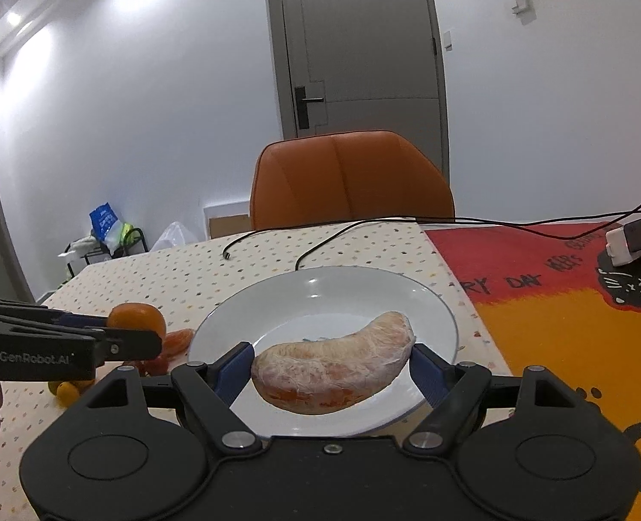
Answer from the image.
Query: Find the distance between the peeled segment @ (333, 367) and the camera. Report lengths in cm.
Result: 13 centimeters
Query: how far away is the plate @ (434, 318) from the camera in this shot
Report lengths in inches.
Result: 10 inches
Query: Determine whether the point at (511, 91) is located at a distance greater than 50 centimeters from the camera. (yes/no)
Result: yes
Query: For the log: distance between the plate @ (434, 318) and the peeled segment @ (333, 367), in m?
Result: 0.15 meters
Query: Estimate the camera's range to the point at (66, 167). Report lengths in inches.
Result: 65 inches
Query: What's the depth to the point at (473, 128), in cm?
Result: 127 centimeters
